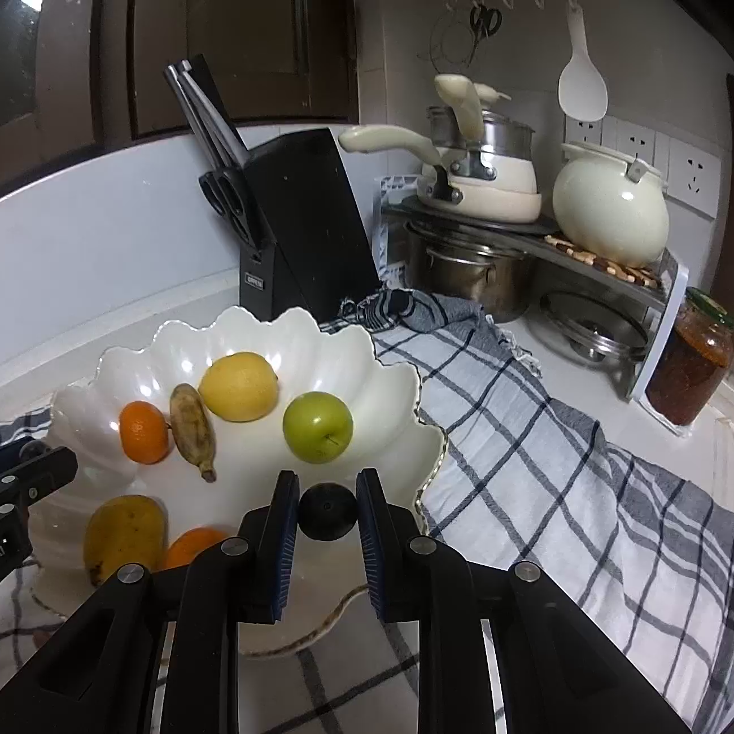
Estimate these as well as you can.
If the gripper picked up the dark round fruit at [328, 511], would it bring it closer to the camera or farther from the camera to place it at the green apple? farther
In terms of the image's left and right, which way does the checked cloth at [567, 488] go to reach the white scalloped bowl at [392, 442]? left
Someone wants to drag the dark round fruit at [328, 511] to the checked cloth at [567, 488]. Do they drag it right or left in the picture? right
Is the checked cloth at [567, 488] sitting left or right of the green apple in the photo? right
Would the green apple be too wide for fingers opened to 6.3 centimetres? no
